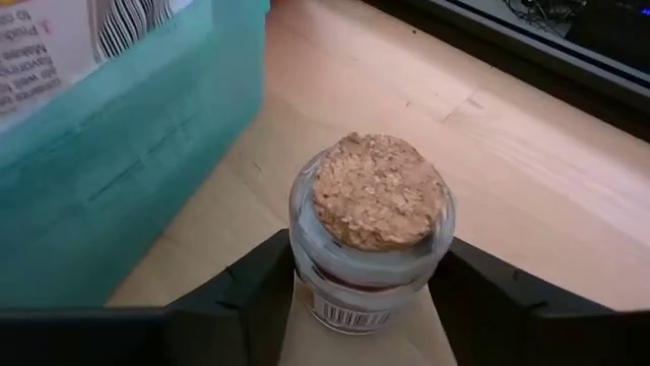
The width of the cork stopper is 27 mm.
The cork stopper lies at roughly 69 mm from the camera.
